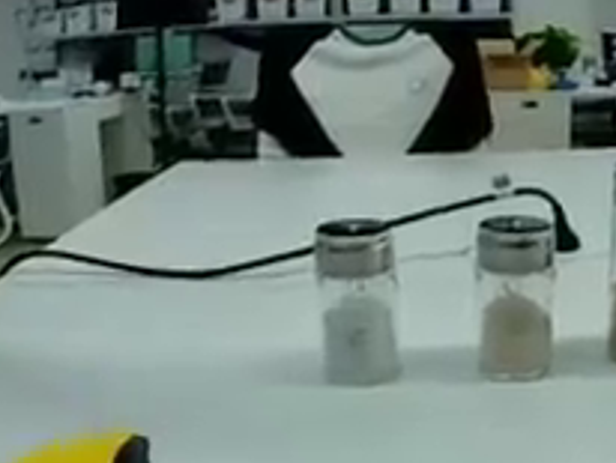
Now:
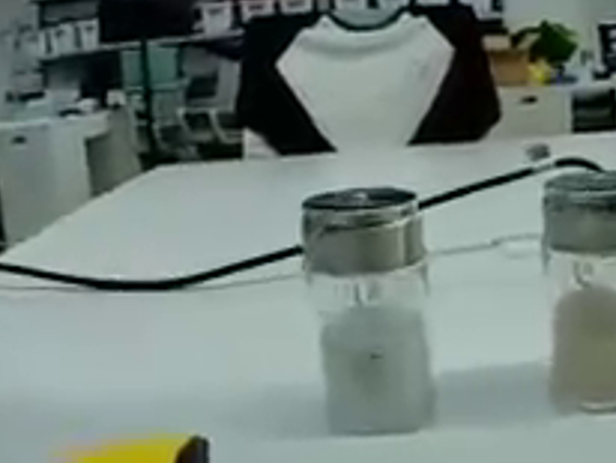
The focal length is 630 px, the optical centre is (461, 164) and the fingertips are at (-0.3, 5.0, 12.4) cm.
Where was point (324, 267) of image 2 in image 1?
[329, 273]
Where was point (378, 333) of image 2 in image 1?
[362, 316]
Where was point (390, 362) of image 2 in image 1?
[370, 338]
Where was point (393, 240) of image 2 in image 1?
[374, 257]
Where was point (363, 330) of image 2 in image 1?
[352, 313]
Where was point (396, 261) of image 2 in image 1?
[376, 270]
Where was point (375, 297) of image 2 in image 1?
[361, 291]
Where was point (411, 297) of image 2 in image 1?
[384, 293]
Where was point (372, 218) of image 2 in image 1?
[363, 243]
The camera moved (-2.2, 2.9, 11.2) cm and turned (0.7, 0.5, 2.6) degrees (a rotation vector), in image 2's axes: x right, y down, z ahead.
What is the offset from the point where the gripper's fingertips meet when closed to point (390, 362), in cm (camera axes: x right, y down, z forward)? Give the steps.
In image 1: (370, 338)
Lens distortion: small
With the camera's turn undone = (370, 338) rotated by (-0.7, -0.5, -2.6) degrees = (372, 351)
Shift in x = 372 - 390 = -18 px
Pixels from centre = 372 - 461 = -89 px
Depth = (focal length * move right - pixels from centre * move ahead) / shift = (630 * (-2.2) - (-89) * 11.2) / (-18) = (-1386 - (-996.8)) / (-18) = -389.2 / (-18) = 21.6 cm
Right of the camera ~ -2.6 cm
Down from the camera ~ 7.0 cm
From the fingertips = (right, down, depth) - fingertips = (-2.6, 7.0, 21.6) - (-0.3, 5.0, 12.4) = (-2.3, 2.0, 9.2) cm
Between the fingers? no
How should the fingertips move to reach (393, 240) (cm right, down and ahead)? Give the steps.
In image 1: (374, 257)
Lens distortion: small
With the camera's turn undone = (374, 257) rotated by (-0.7, -0.5, -2.6) degrees = (373, 269)
Shift in y = 269 - 240 = 29 px
Pixels from centre = 269 - 164 = 105 px
Depth = (focal length * move down - pixels from centre * move ahead) / shift = (630 * 2.9 - 105 * 11.2) / 29 = (1827 - 1176) / 29 = 651 / 29 = 22.4 cm
Right of the camera = (x - centre x) * depth / focal length = (393 - 461) * 22.4 / 630 = -2.4 cm
Down from the camera = (y - centre y) * depth / focal length = (240 - 164) * 22.4 / 630 = 2.7 cm
From the fingertips = (right, down, depth) - fingertips = (-2.4, 2.7, 22.4) - (-0.3, 5.0, 12.4) = (-2.1, -2.3, 10.0) cm
Between the fingers? no
